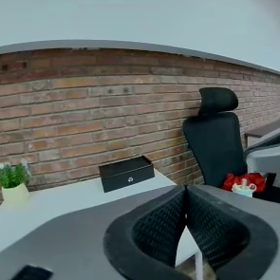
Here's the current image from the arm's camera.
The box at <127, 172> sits 0.686 meters from the camera.
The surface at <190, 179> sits 1.056 meters from the camera.
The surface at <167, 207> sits 0.088 meters from the camera.
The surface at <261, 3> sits 0.872 meters from the camera.
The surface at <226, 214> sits 0.062 meters from the camera.
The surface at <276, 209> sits 0.049 meters from the camera.
